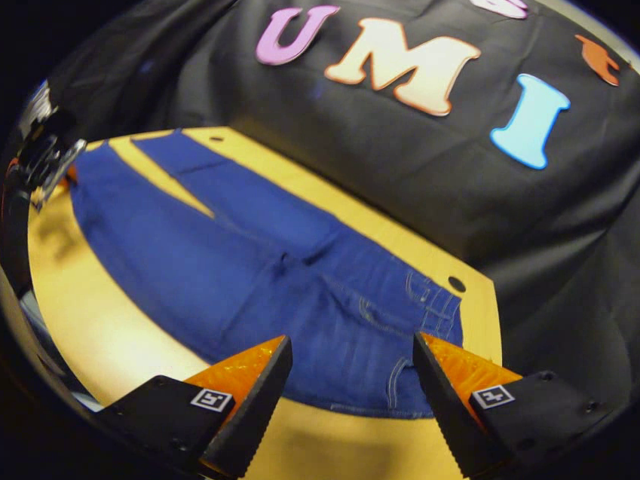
Depth comparison between the surface at (429,269) and the waist at (444,310): which is farther? -> surface at (429,269)
Depth comparison between the surface at (246,322) and the surface at (548,144): which is farther? -> surface at (548,144)
Depth comparison between the surface at (341,211) and the surface at (312,230): which is farther? -> surface at (341,211)
The surface at (477,297) — depth in inches? Number only. -> 18.7
